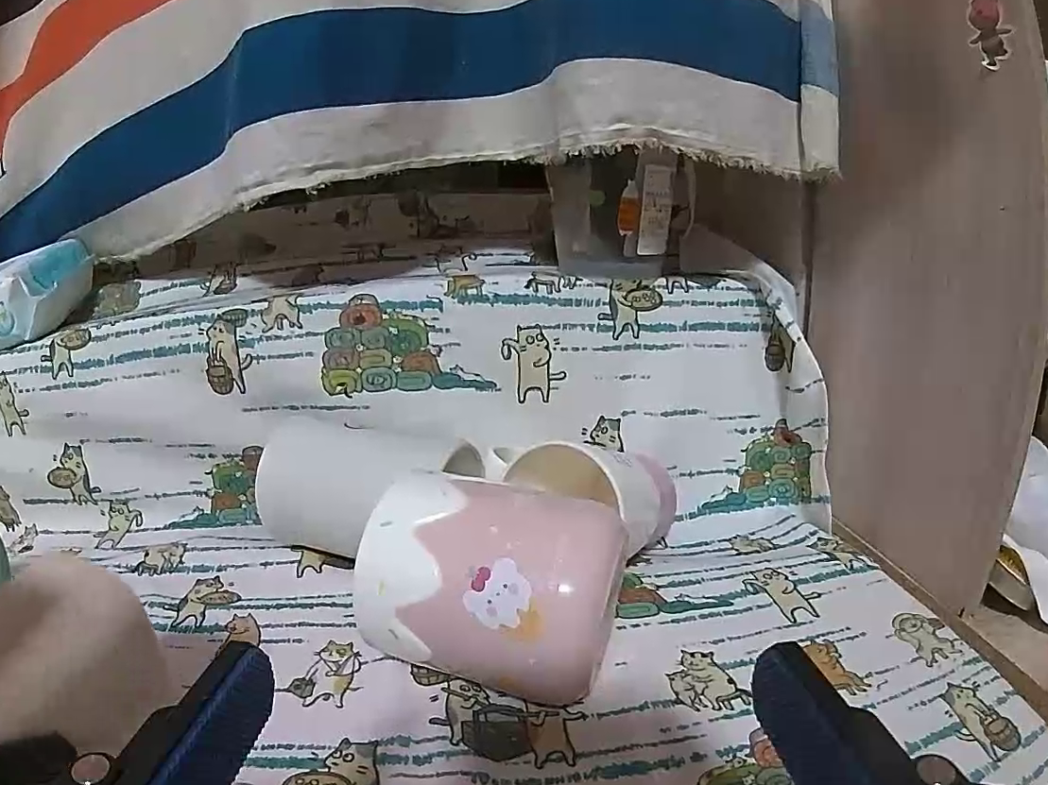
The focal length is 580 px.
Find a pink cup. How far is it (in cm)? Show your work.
Pixel: (491, 588)
Edges: (357, 560), (613, 612)
Size in pixels = sqrt((613 - 357)^2 + (612 - 560)^2) = 261 px
Actual size ≈ 9.6 cm
Distance = focal length * actual size / size in pixels = 580 * 9.6 / 261 = 21.3 cm
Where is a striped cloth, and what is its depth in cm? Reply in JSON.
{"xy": [326, 30], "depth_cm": 24.6}
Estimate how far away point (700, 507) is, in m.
0.410
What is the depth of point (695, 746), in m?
0.204
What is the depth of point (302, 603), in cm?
29.3
